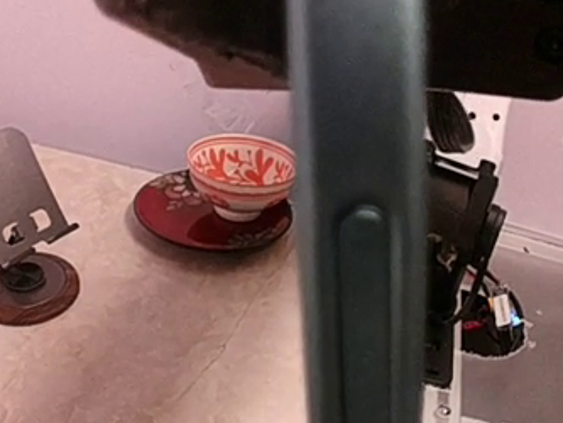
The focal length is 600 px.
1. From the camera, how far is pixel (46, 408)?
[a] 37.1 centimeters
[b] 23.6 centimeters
a
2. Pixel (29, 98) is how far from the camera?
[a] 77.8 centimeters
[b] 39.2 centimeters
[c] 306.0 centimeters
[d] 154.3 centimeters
a
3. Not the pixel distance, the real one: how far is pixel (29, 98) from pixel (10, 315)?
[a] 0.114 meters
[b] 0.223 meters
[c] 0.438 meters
c
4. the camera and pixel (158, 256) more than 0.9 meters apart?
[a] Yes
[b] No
b
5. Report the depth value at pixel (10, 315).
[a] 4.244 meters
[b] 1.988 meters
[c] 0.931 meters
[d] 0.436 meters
d
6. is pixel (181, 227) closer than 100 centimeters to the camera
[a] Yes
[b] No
a
